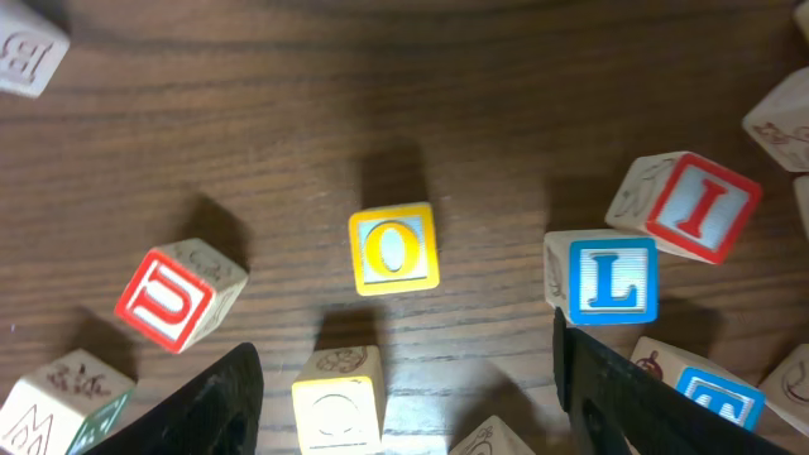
(1) If a gradient fades the image to black at its top edge, which of the pale yellow-faced cube near <338, 387> or the blue-lettered cube near <599, 259> would be dimmed more?
Solution: The blue-lettered cube
(2) In image pixels, stepping by dx = x of the pale yellow-faced cube near <338, 387> minus x of the blue-lettered cube near <599, 259> moves you which way, right or left?
Solution: Left
(3) To switch this shot from landscape to portrait, suppose you rotate it a quarter turn to the right, clockwise. Would the pale yellow-faced cube near <338, 387> then sit below or above the blue-lettered cube near <599, 259>?
Solution: Above
(4) Treating the image as a 2D array with row 0 at the bottom, is the pale yellow-faced cube near <338, 387> in a lower-numbered row than the blue-lettered cube near <599, 259>?
Solution: Yes
